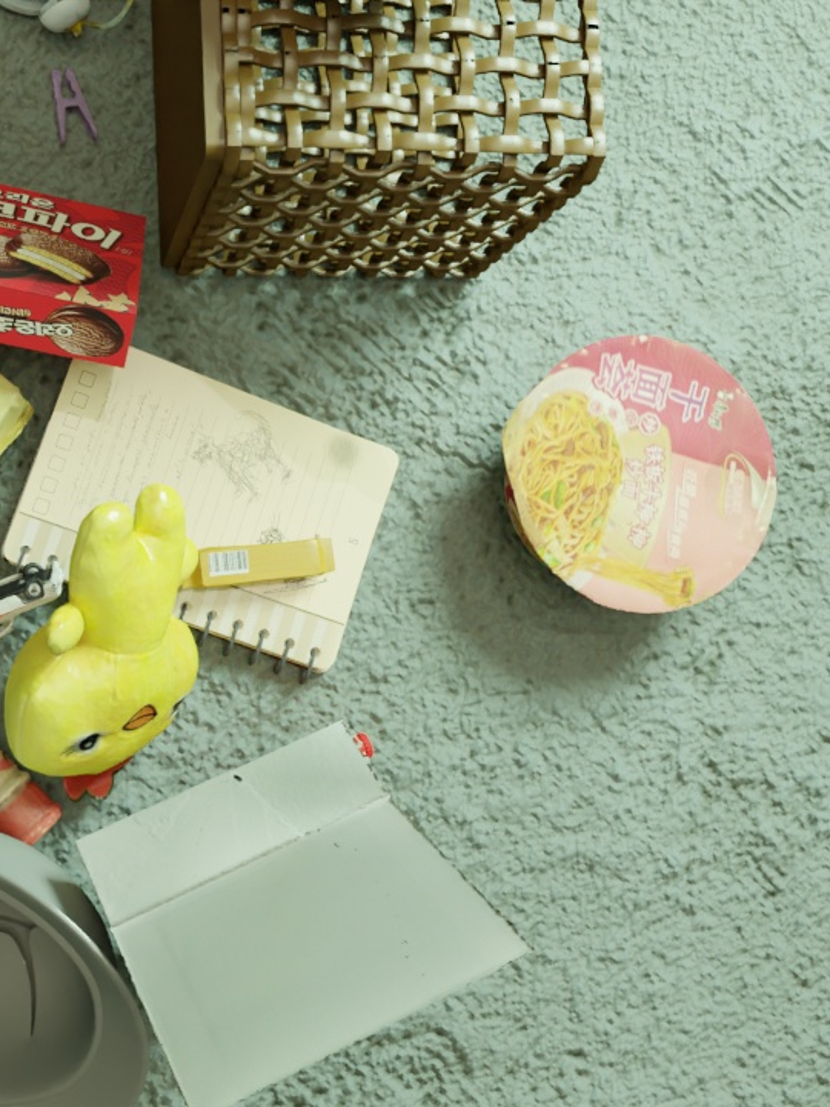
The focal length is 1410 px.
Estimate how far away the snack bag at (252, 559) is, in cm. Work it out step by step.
Endpoints: (195, 569), (333, 557)
Real size ≈ 8.7 cm
Size in the image = √((333 - 195)² + (569 - 557)²) = 139 px
Distance from the camera = focal length × real size / size in the image = 1410 × 8.7 / 139 = 88.3 cm
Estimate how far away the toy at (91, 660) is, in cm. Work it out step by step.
Endpoints: (177, 492), (39, 774)
Real size ≈ 18.4 cm
Size in the image = √((177 - 39)² + (774 - 492)²) = 314 px
Distance from the camera = focal length × real size / size in the image = 1410 × 18.4 / 314 = 82.6 cm
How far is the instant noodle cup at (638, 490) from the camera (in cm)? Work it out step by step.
Endpoints: (642, 335), (642, 613)
Real size ≈ 18.3 cm
Size in the image = 613 - 335 = 278 px
Distance from the camera = focal length × real size / size in the image = 1410 × 18.3 / 278 = 92.8 cm
